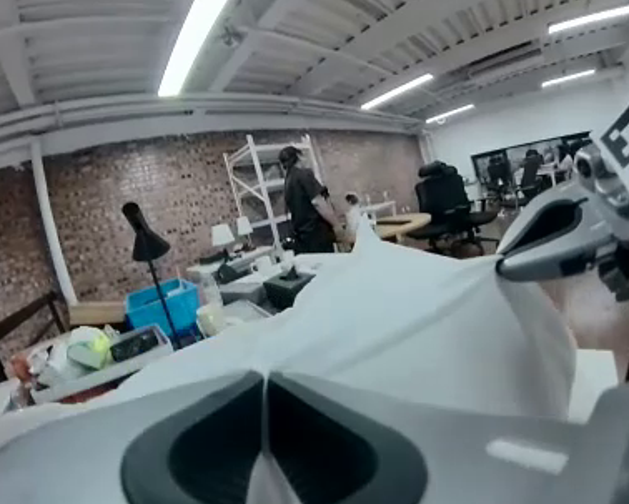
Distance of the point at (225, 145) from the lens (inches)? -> 118.8 in
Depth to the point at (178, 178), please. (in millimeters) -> 2575 mm
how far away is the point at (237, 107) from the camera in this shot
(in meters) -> 2.834 m
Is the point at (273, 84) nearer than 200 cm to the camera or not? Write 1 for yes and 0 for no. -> 0
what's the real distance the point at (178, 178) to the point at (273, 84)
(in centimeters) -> 204.4 cm
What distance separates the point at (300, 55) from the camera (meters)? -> 2.757 m
